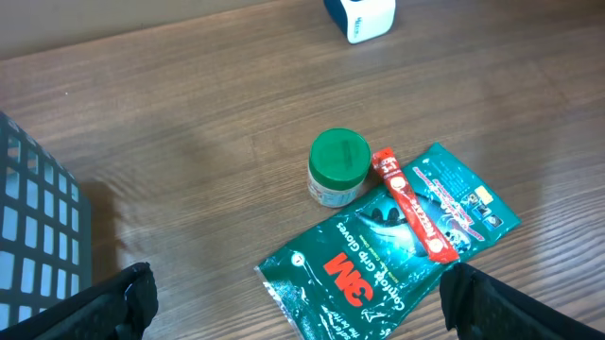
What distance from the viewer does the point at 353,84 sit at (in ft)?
1.572

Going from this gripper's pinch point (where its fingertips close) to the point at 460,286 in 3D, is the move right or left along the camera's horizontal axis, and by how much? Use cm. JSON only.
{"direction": "right", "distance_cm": 4.8}

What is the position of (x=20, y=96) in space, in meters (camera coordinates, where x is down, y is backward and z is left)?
(-0.114, -0.469, 0.438)

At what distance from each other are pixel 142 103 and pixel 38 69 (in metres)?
0.201

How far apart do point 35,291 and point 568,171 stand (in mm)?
608

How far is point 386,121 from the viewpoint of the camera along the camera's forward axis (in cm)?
44.8

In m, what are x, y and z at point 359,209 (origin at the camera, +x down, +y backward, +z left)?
(0.047, -0.374, -0.068)

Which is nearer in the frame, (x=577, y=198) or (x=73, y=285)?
(x=73, y=285)

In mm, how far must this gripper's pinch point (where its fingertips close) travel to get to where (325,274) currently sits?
254

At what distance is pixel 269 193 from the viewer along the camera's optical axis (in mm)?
397

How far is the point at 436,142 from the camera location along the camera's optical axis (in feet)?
1.419

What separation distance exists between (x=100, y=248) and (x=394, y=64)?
0.493m

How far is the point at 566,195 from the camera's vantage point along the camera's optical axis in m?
0.395

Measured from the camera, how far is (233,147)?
427 mm

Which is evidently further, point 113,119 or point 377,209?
point 113,119

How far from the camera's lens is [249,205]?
38.9 cm

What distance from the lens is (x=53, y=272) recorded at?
0.270m

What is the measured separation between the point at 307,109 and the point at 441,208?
229 millimetres

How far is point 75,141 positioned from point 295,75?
1.103ft

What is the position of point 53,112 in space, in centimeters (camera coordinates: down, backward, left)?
(-8.7, -45.5, 37.5)

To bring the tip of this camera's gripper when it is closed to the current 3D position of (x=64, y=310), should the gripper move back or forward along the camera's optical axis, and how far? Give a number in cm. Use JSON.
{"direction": "back", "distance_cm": 3.1}

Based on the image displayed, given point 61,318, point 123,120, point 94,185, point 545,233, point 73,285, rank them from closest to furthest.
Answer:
1. point 61,318
2. point 73,285
3. point 545,233
4. point 94,185
5. point 123,120

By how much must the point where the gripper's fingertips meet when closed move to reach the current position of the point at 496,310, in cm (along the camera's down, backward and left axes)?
(0.0, 2.2, -4.8)

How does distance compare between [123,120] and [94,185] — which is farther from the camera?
[123,120]

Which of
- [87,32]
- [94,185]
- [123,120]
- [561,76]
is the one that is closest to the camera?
[94,185]

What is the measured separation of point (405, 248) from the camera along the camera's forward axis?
34.9cm

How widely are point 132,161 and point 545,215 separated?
546mm
